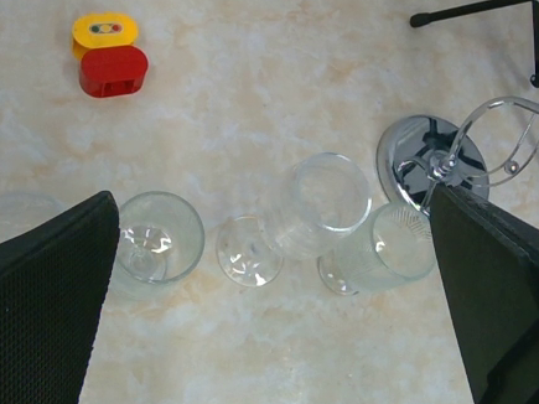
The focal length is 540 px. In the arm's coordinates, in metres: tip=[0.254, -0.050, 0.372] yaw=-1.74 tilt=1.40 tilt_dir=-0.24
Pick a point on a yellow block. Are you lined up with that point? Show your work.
Yellow block: pixel (107, 30)
Going straight down, the gripper lands at: (129, 354)
Error right in the picture ≈ -0.067 m
Error up in the picture ≈ 0.289 m
Picture right, in the arm's axes = (cos(yaw), sin(yaw)) = (cos(-1.74), sin(-1.74)) = (-0.168, -0.986)
Picture up, in the arm's axes = (-sin(yaw), cos(yaw)) = (0.986, -0.168)
Move = error right × picture right + error up × picture up = -0.067 × (-0.168, -0.986) + 0.289 × (0.986, -0.168) = (0.296, 0.018) m
Goal = tip + move = (0.254, -0.050) + (0.296, 0.018) = (0.550, -0.032) m
Length of the move = √(0.296² + 0.018²) = 0.297 m
Lined up (within 0.02 m)? 0.297 ≥ 0.02, so no
